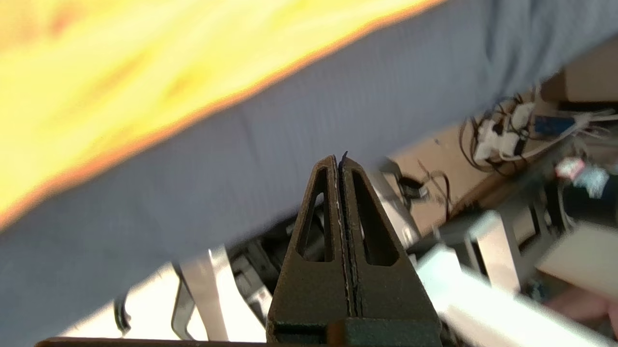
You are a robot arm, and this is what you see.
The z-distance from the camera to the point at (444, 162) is 1096 mm.
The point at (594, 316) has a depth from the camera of 930 mm.
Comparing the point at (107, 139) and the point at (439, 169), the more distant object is the point at (439, 169).
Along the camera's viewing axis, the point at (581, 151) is 453 mm out.
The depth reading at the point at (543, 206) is 437 mm.
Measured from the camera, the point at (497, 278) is 407 mm away.
